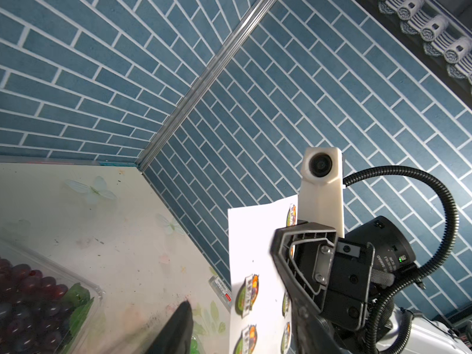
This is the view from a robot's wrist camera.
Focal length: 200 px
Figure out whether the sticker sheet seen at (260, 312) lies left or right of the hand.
Right.
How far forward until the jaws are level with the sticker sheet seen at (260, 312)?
0.9 centimetres.
